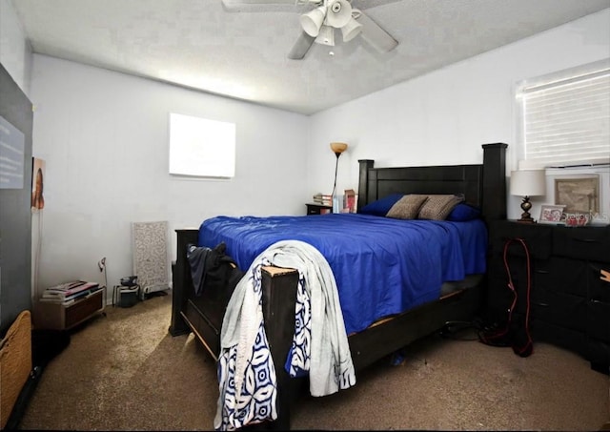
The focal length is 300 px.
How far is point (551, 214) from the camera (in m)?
2.379
